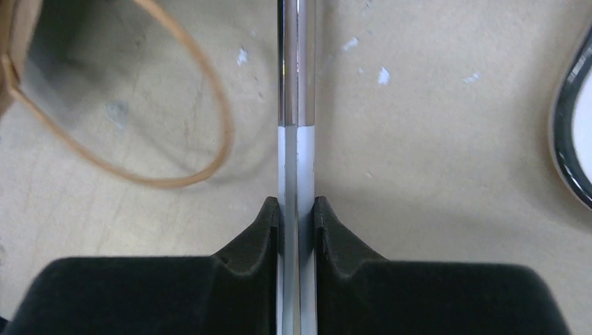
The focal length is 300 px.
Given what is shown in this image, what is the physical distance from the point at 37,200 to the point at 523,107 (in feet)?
0.951

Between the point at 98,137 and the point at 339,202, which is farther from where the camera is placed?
the point at 98,137

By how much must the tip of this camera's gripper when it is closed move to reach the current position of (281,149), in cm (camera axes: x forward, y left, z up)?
(0.0, 0.8, 2.7)

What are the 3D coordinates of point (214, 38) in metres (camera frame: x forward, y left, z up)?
(0.155, 0.045, 0.069)

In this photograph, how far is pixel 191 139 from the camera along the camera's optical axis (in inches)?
6.58

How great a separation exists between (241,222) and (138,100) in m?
0.092

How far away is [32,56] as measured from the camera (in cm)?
18.6

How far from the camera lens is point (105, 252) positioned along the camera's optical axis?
0.196m

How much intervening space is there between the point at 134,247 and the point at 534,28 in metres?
0.237

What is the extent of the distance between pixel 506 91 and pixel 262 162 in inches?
4.57

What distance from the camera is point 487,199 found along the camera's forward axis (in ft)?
0.444

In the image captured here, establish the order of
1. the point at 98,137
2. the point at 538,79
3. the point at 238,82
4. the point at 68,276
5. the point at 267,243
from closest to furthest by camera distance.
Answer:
1. the point at 68,276
2. the point at 267,243
3. the point at 538,79
4. the point at 238,82
5. the point at 98,137

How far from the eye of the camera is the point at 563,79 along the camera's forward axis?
0.108 metres

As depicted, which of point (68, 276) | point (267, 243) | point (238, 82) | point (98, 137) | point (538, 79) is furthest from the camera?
point (98, 137)

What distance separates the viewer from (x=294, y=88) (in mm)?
144

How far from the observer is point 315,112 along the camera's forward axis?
149 mm

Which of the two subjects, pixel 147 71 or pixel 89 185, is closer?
pixel 147 71

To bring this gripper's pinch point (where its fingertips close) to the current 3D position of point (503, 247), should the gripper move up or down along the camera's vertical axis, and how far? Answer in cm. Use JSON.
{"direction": "down", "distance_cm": 1.9}

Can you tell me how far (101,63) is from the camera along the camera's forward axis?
17.4 centimetres

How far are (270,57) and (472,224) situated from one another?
125 mm

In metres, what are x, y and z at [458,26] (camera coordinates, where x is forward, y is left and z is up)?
(0.128, -0.067, 0.062)

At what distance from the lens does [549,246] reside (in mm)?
132

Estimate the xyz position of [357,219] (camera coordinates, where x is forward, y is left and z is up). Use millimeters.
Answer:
(151, -28, -24)

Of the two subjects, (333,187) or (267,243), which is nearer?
(267,243)

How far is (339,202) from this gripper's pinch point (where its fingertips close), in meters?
0.021

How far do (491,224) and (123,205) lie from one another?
204 millimetres

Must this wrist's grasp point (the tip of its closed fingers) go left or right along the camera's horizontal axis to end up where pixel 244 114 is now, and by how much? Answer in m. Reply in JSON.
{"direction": "left", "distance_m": 0.028}
